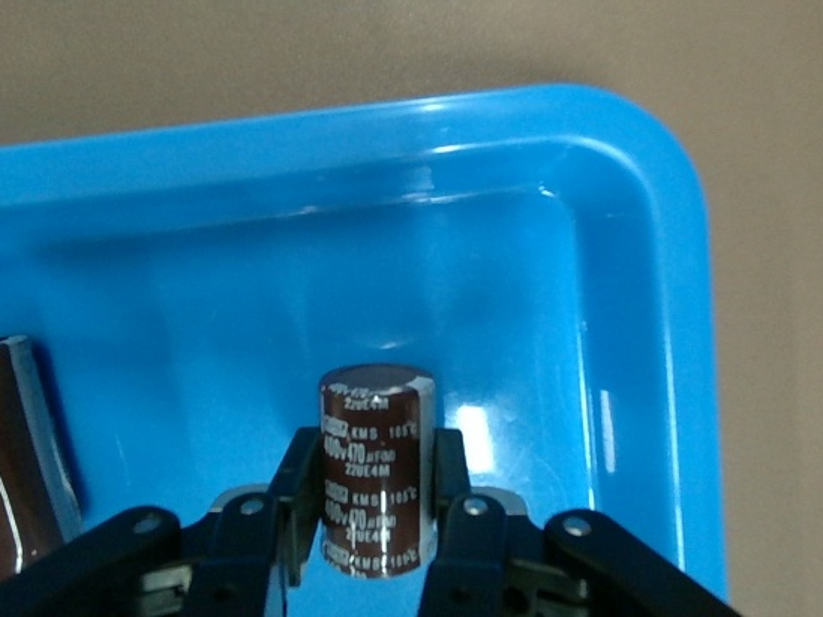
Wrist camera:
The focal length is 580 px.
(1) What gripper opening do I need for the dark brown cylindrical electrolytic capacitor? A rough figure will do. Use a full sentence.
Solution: For the dark brown cylindrical electrolytic capacitor, the width is 1 inch.
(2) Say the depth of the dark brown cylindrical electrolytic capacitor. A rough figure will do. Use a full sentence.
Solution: The dark brown cylindrical electrolytic capacitor is at a depth of 5 inches.
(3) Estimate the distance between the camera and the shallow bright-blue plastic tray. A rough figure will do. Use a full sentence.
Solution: The camera is separated from the shallow bright-blue plastic tray by 5 inches.
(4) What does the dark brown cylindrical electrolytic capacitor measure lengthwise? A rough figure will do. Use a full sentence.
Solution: The maximum extent of the dark brown cylindrical electrolytic capacitor is roughly 2 inches.
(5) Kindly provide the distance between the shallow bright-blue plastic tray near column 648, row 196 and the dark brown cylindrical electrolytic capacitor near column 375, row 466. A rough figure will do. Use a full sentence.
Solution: Measured point to point, the shallow bright-blue plastic tray and the dark brown cylindrical electrolytic capacitor are 4 inches apart.
